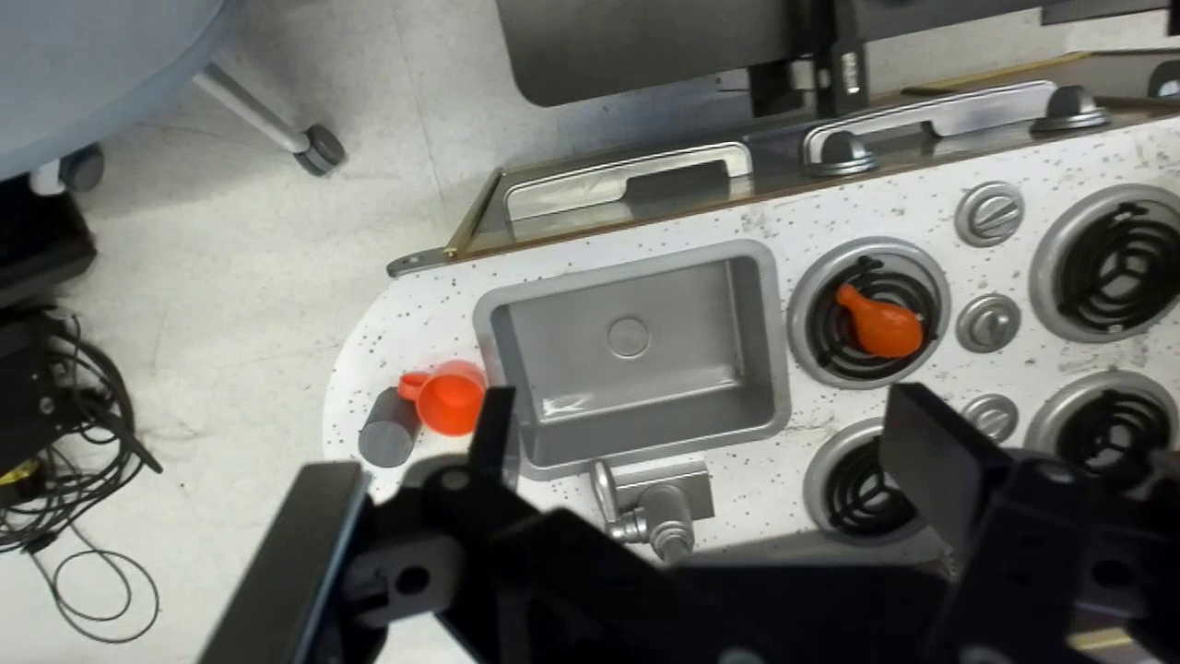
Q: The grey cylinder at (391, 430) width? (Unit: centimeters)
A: 4.0 centimetres
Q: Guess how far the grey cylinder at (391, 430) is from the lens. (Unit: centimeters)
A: 51.7 centimetres
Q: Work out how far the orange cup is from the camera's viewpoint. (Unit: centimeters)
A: 53.7 centimetres
